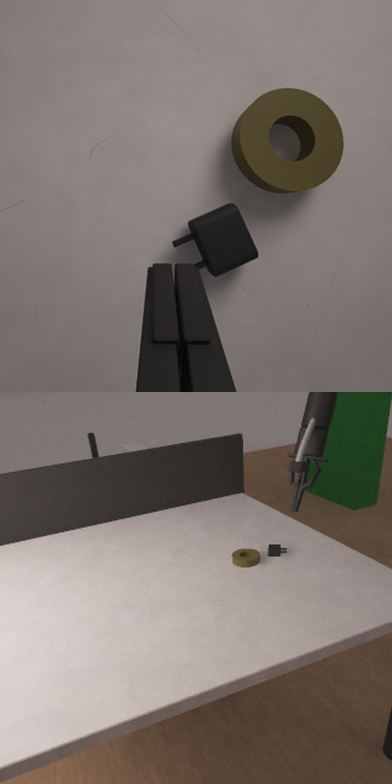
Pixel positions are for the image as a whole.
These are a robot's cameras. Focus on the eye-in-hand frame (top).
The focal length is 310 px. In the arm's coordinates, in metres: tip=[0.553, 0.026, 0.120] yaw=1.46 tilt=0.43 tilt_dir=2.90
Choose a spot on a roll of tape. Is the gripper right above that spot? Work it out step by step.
Roll of tape: at (309, 132)
Spot straight below the gripper: (151, 251)
Offset right in the image ~ 0.109 m
Offset up in the image ~ 0.082 m
Image right, in the arm's axes = (cos(yaw), sin(yaw)) = (cos(1.46), sin(1.46)) = (0.111, 0.994)
Image up, in the arm's axes = (-sin(yaw), cos(yaw)) = (-0.994, 0.111)
Move = offset right * image right + offset up * image up = 0.109 * (0.111, 0.994) + 0.082 * (-0.994, 0.111) = (-0.069, 0.117) m
Target = tip + move = (0.553, 0.026) + (-0.069, 0.117) = (0.484, 0.143) m
Length of the move = sqrt((-0.069)**2 + 0.117**2) = 0.136 m
Lined up (within 0.02 m)? 0.136 >= 0.02, so no
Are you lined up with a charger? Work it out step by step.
Charger: at (221, 240)
Spot straight below the gripper: (151, 251)
Offset right in the image ~ 0.043 m
Offset up in the image ~ 0.008 m
Image right, in the arm's axes = (cos(yaw), sin(yaw)) = (cos(1.46), sin(1.46)) = (0.111, 0.994)
Image up, in the arm's axes = (-sin(yaw), cos(yaw)) = (-0.994, 0.111)
Move = offset right * image right + offset up * image up = 0.043 * (0.111, 0.994) + 0.008 * (-0.994, 0.111) = (-0.003, 0.044) m
Target = tip + move = (0.553, 0.026) + (-0.003, 0.044) = (0.550, 0.070) m
Length of the move = sqrt((-0.003)**2 + 0.044**2) = 0.044 m
Lined up (within 0.02 m)? 0.044 >= 0.02, so no
